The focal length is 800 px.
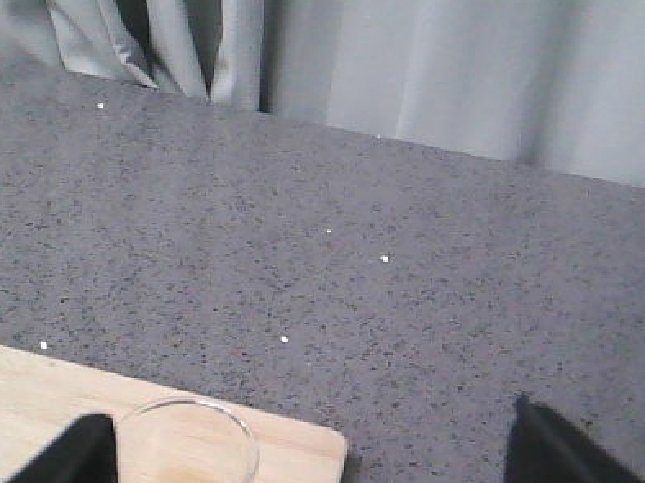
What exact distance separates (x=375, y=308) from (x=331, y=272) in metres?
0.039

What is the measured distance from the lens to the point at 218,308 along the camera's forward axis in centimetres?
43.7

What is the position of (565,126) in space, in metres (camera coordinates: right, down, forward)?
(0.187, -0.088, 0.618)

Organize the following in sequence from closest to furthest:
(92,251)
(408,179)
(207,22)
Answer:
(92,251) → (408,179) → (207,22)

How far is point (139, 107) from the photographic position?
62.6 centimetres

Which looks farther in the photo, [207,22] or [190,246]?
[207,22]

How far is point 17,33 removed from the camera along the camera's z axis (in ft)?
2.149

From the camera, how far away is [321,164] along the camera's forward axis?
0.586 meters

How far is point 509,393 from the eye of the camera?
1.340 ft

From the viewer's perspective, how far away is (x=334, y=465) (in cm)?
33.4

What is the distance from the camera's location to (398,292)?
1.539 feet

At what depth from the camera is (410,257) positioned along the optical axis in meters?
0.499

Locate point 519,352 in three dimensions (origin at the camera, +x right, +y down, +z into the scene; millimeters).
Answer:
(107, 61, 436)

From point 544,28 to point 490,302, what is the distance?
22.0 cm

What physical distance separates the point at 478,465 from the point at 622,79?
34.1 cm

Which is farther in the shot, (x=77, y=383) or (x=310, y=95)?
(x=310, y=95)

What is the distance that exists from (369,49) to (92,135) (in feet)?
0.714

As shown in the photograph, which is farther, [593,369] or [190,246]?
[190,246]

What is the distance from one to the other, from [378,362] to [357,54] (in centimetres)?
29.6

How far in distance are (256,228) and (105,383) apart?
0.574ft

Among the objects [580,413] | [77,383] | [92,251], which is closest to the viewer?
[77,383]

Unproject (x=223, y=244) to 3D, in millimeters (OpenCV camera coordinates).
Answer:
(-60, 2, 488)

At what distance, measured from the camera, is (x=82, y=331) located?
1.345 ft
